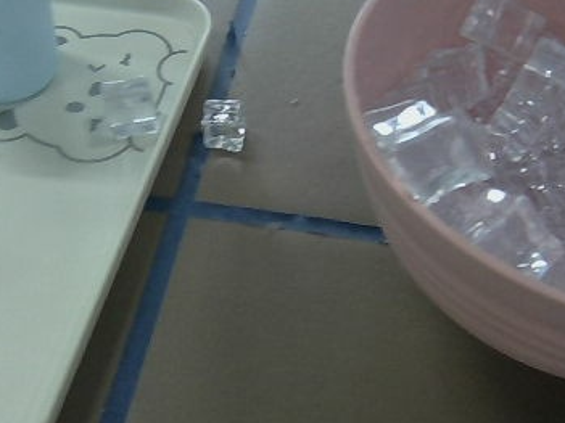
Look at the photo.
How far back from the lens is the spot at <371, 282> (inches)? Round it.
Roughly 13 inches
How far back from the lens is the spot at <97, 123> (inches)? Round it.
Roughly 15 inches
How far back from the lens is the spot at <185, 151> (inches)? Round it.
Roughly 15 inches
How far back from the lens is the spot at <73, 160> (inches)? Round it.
Roughly 14 inches
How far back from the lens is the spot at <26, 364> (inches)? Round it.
Roughly 12 inches
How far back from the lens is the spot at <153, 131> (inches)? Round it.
Roughly 15 inches
